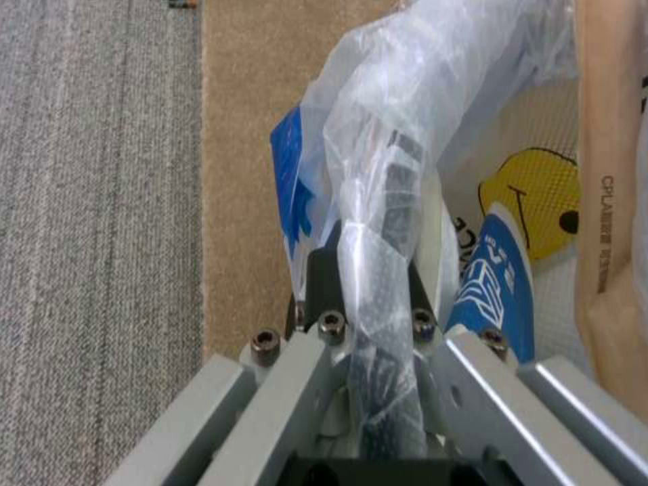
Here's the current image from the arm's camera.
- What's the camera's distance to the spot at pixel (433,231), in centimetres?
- 13 cm
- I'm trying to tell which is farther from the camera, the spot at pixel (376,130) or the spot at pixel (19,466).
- The spot at pixel (19,466)
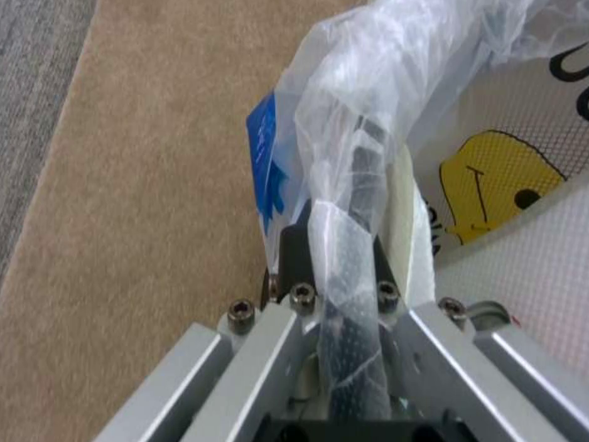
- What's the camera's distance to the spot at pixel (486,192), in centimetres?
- 22 cm
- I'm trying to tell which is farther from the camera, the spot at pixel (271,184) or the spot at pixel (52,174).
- The spot at pixel (52,174)
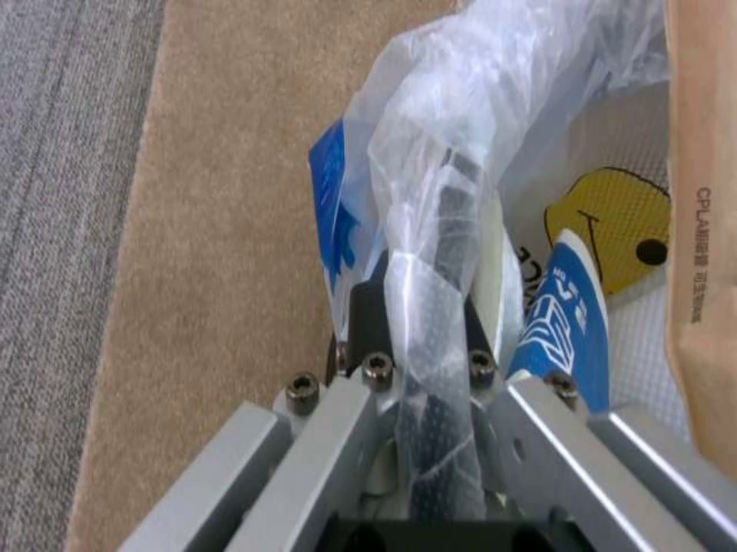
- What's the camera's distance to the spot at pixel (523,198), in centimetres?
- 20 cm
